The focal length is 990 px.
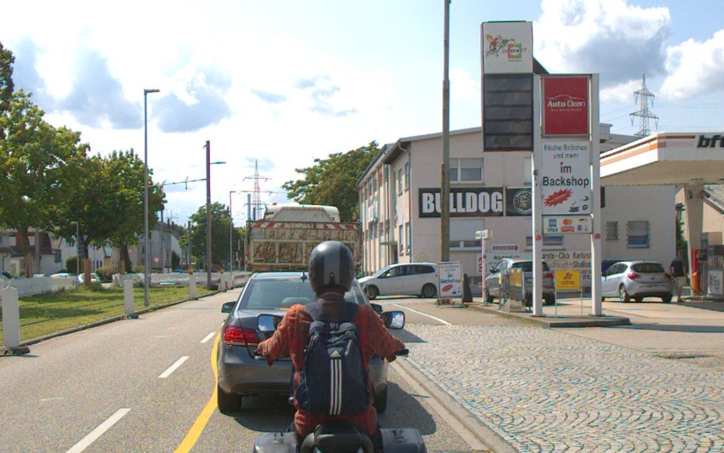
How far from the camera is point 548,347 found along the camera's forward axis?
17.4m

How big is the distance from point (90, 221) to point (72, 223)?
7486 mm

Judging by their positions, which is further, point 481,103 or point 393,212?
point 393,212

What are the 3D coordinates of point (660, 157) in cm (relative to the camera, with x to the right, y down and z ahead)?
(864, -189, 2918)

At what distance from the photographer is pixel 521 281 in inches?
1379

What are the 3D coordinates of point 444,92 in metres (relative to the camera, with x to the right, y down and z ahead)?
(3.07, -4.76, 37.18)

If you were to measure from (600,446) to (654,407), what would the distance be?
2.14 meters

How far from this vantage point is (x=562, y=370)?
13929 mm

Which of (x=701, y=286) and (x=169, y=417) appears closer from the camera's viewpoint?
(x=169, y=417)

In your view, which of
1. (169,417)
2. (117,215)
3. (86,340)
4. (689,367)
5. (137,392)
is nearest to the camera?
(169,417)

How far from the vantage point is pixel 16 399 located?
11773 millimetres

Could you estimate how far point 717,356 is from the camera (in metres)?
15.4

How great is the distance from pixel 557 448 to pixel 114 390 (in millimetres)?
6334

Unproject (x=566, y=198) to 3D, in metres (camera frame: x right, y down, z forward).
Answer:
(5.32, -0.68, 25.99)

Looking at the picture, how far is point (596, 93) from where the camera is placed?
1025 inches

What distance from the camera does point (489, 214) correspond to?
5018cm

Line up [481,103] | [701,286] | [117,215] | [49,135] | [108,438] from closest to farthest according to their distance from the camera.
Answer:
[108,438] < [481,103] < [701,286] < [49,135] < [117,215]

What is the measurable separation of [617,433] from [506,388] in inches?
137

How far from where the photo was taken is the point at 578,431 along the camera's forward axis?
30.1ft

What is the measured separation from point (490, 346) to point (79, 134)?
4724 cm

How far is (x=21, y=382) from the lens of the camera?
13.7 meters

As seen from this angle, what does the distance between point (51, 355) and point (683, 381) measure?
1119 centimetres

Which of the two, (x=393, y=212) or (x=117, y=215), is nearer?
(x=393, y=212)
